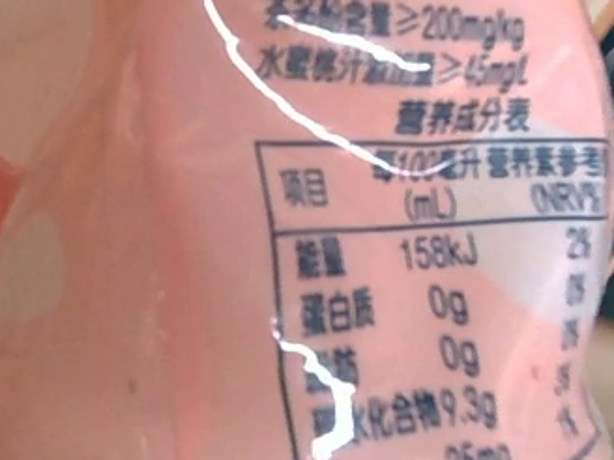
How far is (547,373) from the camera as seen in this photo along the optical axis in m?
0.068

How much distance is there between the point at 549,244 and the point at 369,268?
19mm

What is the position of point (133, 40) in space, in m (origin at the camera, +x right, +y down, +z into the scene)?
(-0.014, -0.016, 0.059)

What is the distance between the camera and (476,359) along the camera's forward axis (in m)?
0.064

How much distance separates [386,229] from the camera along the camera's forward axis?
0.204ft

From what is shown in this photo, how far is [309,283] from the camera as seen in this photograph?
0.059m

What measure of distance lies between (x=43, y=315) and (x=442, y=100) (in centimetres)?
3.8

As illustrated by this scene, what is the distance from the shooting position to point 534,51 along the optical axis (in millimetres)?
71

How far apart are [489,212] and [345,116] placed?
0.052 feet

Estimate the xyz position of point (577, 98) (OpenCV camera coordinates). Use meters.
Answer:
(0.026, -0.013, 0.072)

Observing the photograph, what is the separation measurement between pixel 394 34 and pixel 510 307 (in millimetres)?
26

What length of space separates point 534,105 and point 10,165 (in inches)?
1.90

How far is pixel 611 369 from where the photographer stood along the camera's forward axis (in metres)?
0.723

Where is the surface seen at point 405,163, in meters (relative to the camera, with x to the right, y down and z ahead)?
(0.008, -0.006, 0.064)

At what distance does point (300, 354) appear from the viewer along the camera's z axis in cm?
5.8

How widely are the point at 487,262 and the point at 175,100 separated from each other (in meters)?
0.030

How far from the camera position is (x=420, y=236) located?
0.063 m

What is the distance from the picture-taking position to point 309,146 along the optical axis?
0.199 feet
